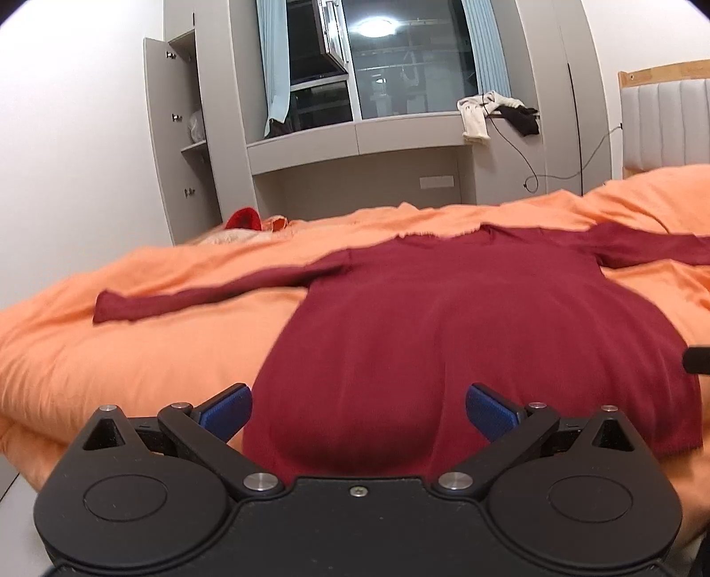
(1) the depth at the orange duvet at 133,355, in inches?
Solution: 11.6 inches.
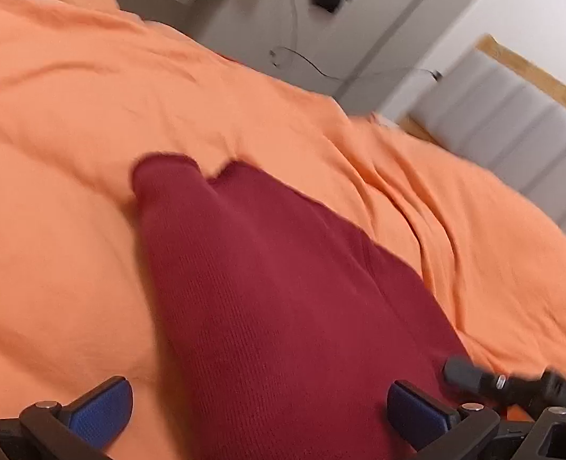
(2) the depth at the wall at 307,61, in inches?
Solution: 69.6 inches.
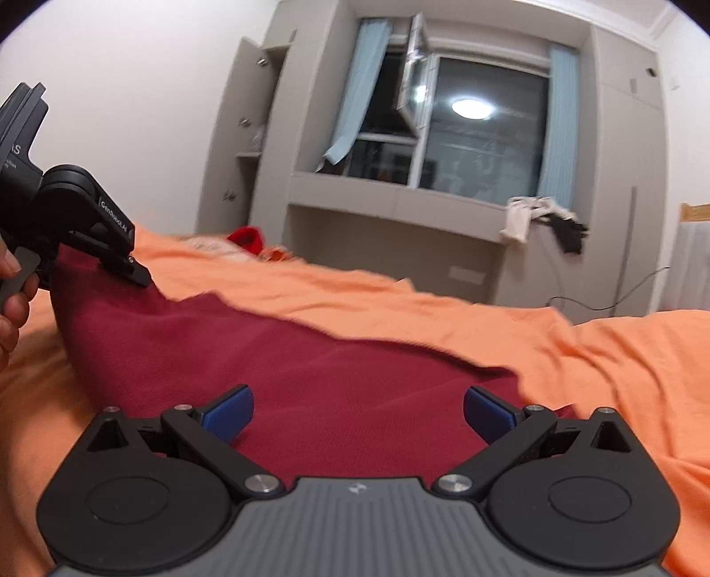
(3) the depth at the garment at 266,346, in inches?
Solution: 11.6 inches.
